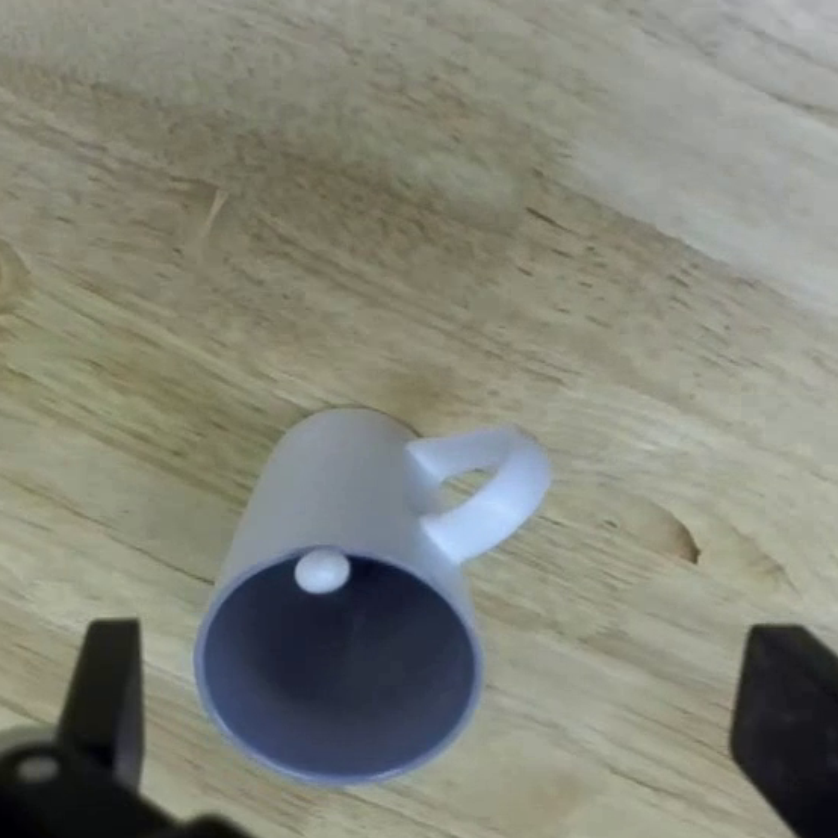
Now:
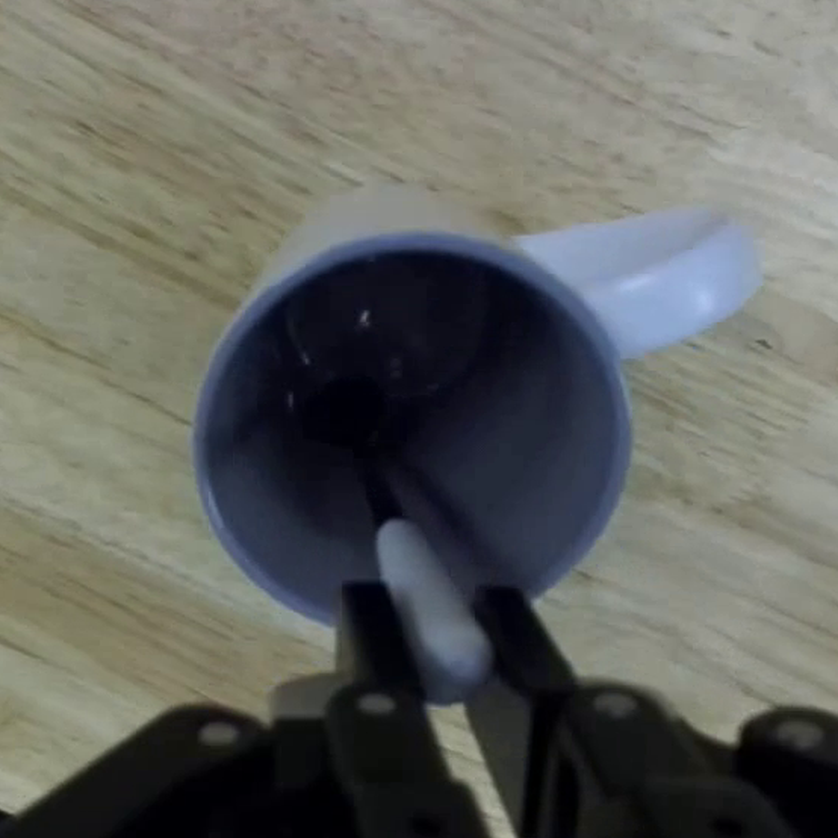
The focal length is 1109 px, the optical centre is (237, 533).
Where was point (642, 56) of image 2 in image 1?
[506, 325]
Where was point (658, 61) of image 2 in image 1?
[518, 329]
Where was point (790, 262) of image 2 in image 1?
[626, 467]
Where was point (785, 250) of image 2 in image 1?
[622, 458]
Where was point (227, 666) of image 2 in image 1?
[212, 743]
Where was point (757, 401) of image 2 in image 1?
[607, 563]
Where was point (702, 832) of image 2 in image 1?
on the gripper
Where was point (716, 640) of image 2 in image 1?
[588, 733]
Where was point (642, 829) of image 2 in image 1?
on the gripper
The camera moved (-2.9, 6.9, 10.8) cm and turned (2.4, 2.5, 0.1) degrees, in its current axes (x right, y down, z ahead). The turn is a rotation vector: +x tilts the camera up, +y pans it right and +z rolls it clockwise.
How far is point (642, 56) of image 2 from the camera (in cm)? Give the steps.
Match in image 1: (506, 325)
Lens distortion: small
With the camera's turn undone = (506, 325) rotated by (-2.4, -2.5, -0.1) degrees = (453, 374)
Disparity in y = 374 - 56 = 318 px
Pixels from centre = 374 - 533 = -159 px
Depth = (focal length * move down - pixels from centre * move ahead) / disparity = (1109 * 6.9 - (-159) * 10.8) / 318 = (7652.1 - (-1717.2)) / 318 = 9369.3 / 318 = 29.5 cm
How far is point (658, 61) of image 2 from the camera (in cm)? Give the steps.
Match in image 1: (518, 329)
Lens distortion: small
With the camera's turn undone = (518, 329) rotated by (-2.4, -2.5, -0.1) degrees = (465, 378)
Disparity in y = 378 - 61 = 317 px
Pixels from centre = 378 - 533 = -155 px
Depth = (focal length * move down - pixels from centre * move ahead) / disparity = (1109 * 6.9 - (-155) * 10.8) / 317 = (7652.1 - (-1674)) / 317 = 9326.1 / 317 = 29.4 cm
